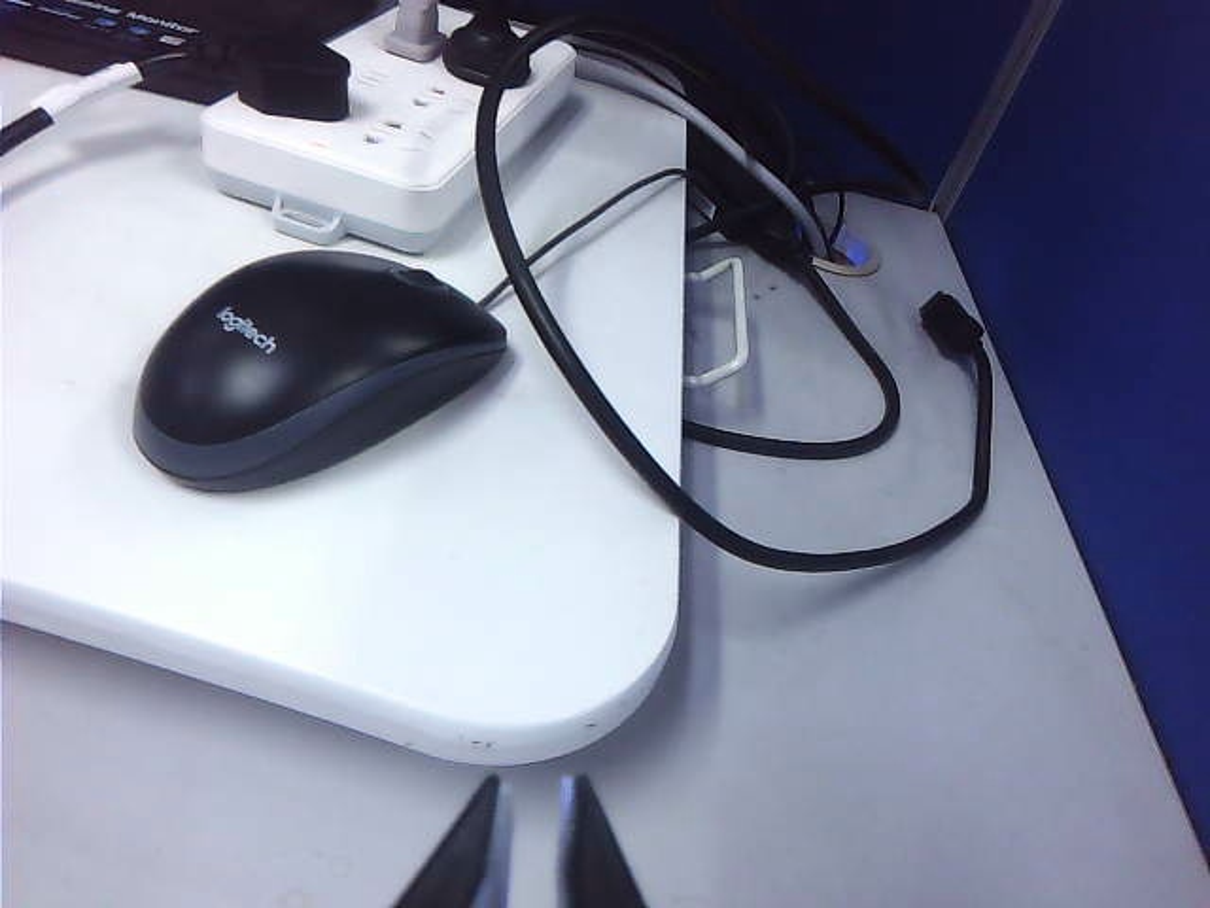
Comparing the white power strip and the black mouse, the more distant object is the white power strip.
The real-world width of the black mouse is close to 0.059 m.
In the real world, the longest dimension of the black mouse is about 0.095 m.
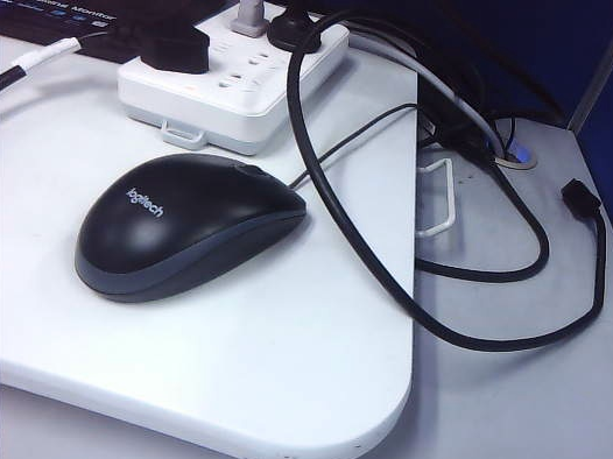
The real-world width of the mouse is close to 0.060 m.
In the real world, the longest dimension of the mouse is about 0.095 m.
